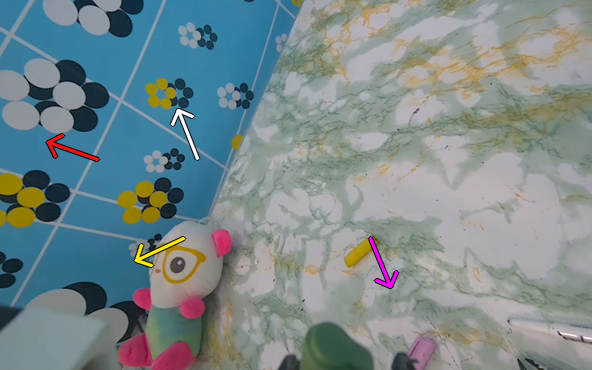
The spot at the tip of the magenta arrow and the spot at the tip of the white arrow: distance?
446 mm.

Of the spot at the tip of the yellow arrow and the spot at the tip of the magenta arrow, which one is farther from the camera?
The spot at the tip of the yellow arrow.

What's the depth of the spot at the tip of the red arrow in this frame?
486 mm.

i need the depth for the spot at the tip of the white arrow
576 mm.

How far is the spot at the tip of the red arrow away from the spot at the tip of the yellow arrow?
217 mm.

